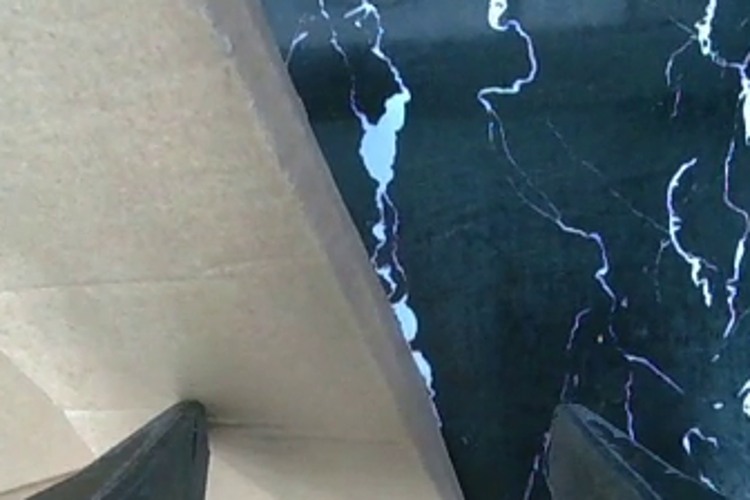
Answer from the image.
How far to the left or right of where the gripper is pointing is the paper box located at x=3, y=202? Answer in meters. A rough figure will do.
0.05 m left to line up with the paper box located at x=3, y=202.
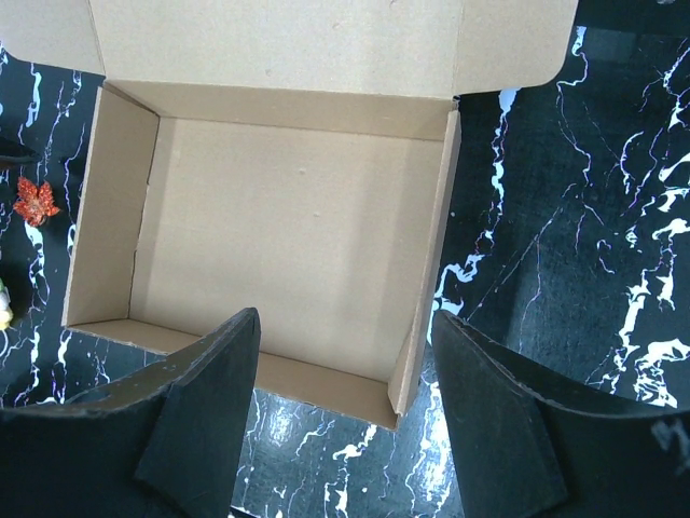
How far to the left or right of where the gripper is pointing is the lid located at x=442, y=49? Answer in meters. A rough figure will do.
0.05 m right to line up with the lid located at x=442, y=49.
